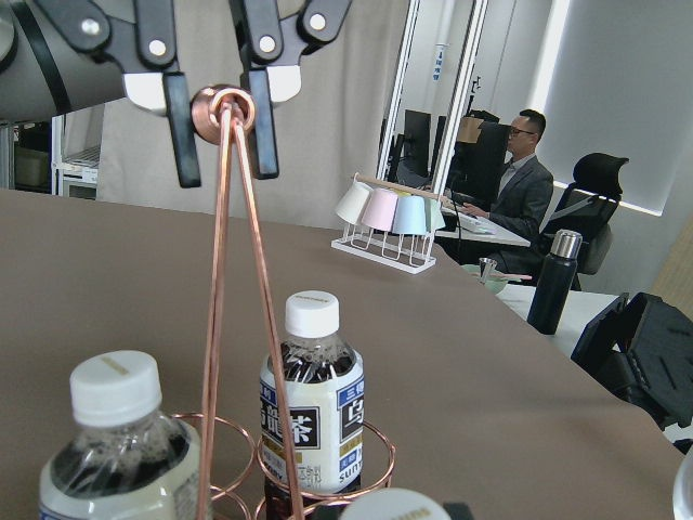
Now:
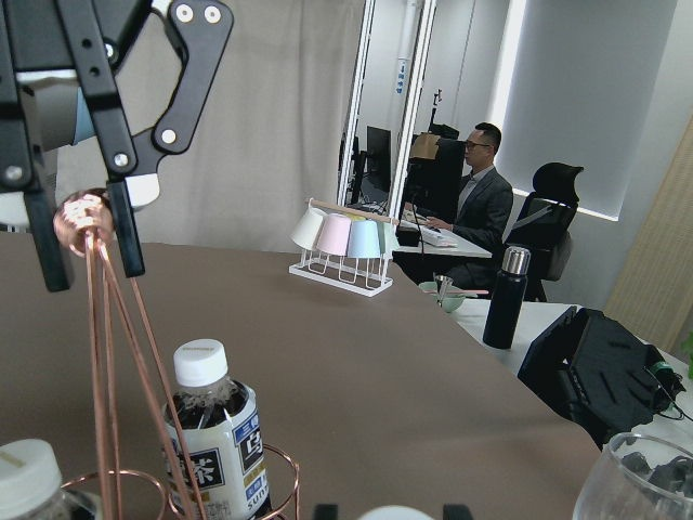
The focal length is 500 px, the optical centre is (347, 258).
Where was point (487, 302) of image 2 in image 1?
[530, 288]
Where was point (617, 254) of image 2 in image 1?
[659, 249]
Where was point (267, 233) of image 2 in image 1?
[305, 211]
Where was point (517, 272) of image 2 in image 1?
[566, 256]
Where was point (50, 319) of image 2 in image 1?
[102, 276]
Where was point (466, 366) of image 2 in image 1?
[517, 345]
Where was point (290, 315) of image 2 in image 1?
[336, 287]
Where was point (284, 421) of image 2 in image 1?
hidden
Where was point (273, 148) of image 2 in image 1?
[314, 126]
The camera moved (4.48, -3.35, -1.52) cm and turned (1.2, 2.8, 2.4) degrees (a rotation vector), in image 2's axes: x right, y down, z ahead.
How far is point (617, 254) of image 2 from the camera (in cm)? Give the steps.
Match in image 1: (659, 249)
Lens distortion: small
With the camera's turn undone = (659, 249) rotated by (-1.2, -2.8, -2.4) degrees = (626, 247)
Disparity in x = 626 − 617 = 9 px, too small to triangulate
Estimated depth ≈ 303.5 cm
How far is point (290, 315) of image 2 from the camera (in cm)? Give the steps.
Match in image 1: (336, 287)
Lens distortion: small
With the camera's turn undone = (336, 287) rotated by (-1.2, -2.8, -2.4) degrees = (313, 299)
Disparity in x = 313 − 290 = 23 px
Pixels from centre = 313 − 347 = -34 px
Depth = (focal length × move right − pixels from centre × move ahead) ÷ disparity = (500 × 4.48 − (-34) × (-1.52)) ÷ 23 = (2240 − 51.68) ÷ 23 = 2188.32 ÷ 23 = 95.1 cm
